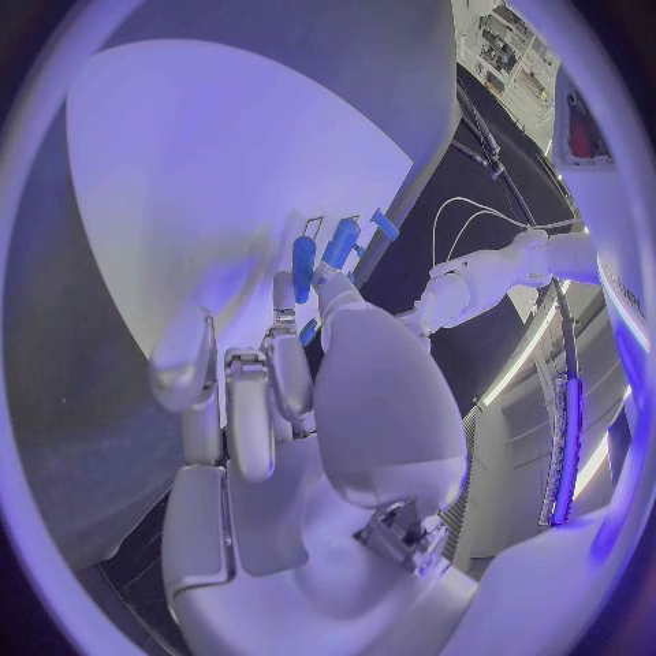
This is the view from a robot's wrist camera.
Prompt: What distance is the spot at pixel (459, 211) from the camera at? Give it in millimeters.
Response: 525 mm.

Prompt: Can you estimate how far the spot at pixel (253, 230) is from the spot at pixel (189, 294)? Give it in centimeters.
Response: 4.5 cm.

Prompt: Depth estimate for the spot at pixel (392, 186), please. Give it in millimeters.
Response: 241 mm.

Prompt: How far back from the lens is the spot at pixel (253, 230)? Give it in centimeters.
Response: 9.5 cm.

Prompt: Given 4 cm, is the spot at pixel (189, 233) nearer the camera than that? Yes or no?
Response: No.

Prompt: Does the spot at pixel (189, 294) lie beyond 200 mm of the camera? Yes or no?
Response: No.

